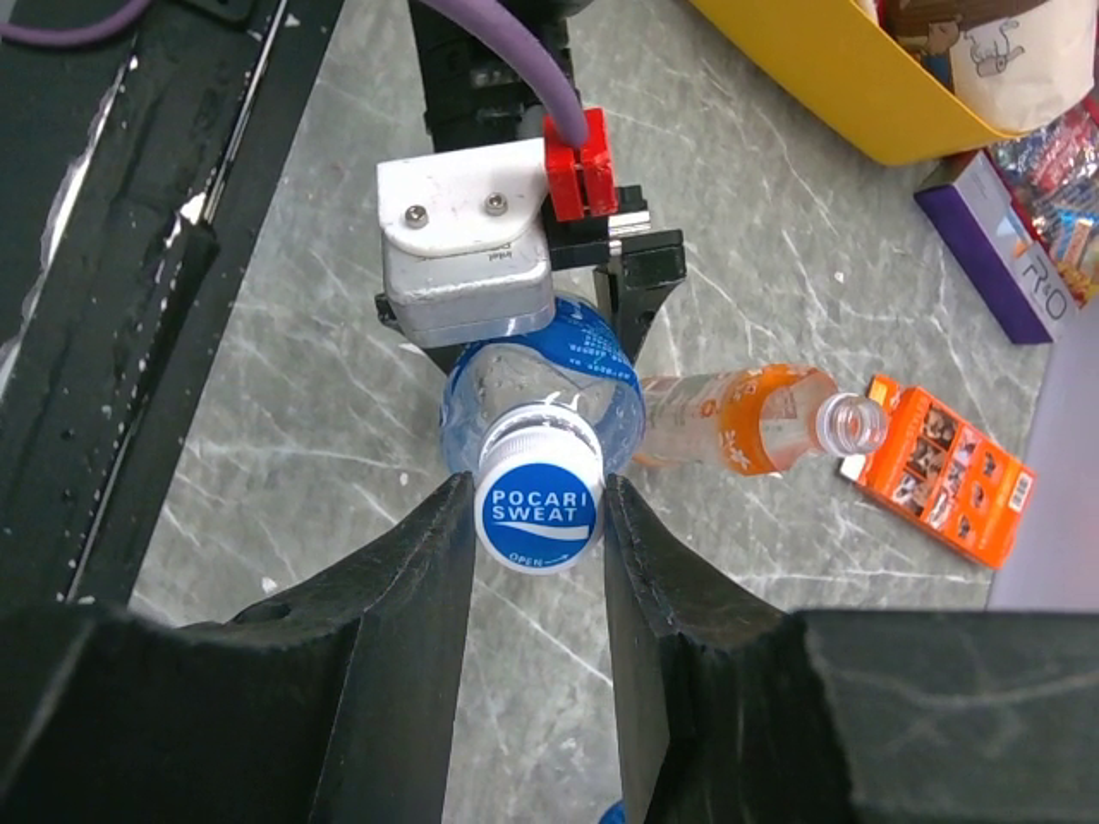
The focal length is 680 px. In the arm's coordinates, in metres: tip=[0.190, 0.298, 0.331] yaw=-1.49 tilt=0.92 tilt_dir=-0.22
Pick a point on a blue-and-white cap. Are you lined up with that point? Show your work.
Blue-and-white cap: pixel (540, 479)
Going straight down, the gripper lands at: (538, 491)
Gap right in the picture ~ -0.004 m
Gap up in the picture ~ 0.004 m
Picture right, in the arm's axes = (cos(yaw), sin(yaw)) = (cos(-1.49), sin(-1.49)) = (0.081, -0.997)
Picture up, in the arm's axes = (-sin(yaw), cos(yaw)) = (0.997, 0.081)
Move = gap right * picture right + gap up * picture up = -0.004 * (0.081, -0.997) + 0.004 * (0.997, 0.081) = (0.004, 0.004) m
New position = tip + move = (0.190, 0.298) + (0.004, 0.004) = (0.194, 0.302) m
Distance to move = sqrt(0.004**2 + 0.004**2) = 0.006 m
Lined up (within 0.02 m)? 0.006 < 0.02, so yes
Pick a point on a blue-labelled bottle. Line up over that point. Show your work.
Blue-labelled bottle: pixel (543, 407)
Going straight down, the gripper lands at: (538, 491)
Gap right in the picture ~ 0.004 m
Gap up in the picture ~ 0.019 m
Picture right, in the arm's axes = (cos(yaw), sin(yaw)) = (cos(-1.49), sin(-1.49)) = (0.081, -0.997)
Picture up, in the arm's axes = (-sin(yaw), cos(yaw)) = (0.997, 0.081)
Move = gap right * picture right + gap up * picture up = 0.004 * (0.081, -0.997) + 0.019 * (0.997, 0.081) = (0.019, -0.002) m
New position = tip + move = (0.190, 0.298) + (0.019, -0.002) = (0.209, 0.296) m
Distance to move = sqrt(0.019**2 + (-0.002)**2) = 0.019 m
Lined up before the move (within 0.02 m)? 0.019 < 0.02, so yes
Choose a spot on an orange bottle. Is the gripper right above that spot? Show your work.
Orange bottle: pixel (752, 421)
Going straight down, the gripper lands at: (538, 491)
Gap right in the picture ~ 0.161 m
Gap up in the picture ~ 0.009 m
Picture right, in the arm's axes = (cos(yaw), sin(yaw)) = (cos(-1.49), sin(-1.49)) = (0.081, -0.997)
Picture up, in the arm's axes = (-sin(yaw), cos(yaw)) = (0.997, 0.081)
Move = gap right * picture right + gap up * picture up = 0.161 * (0.081, -0.997) + 0.009 * (0.997, 0.081) = (0.022, -0.160) m
New position = tip + move = (0.190, 0.298) + (0.022, -0.160) = (0.212, 0.138) m
Distance to move = sqrt(0.022**2 + (-0.160)**2) = 0.162 m
Lined up (within 0.02 m)? 0.162 >= 0.02, so no
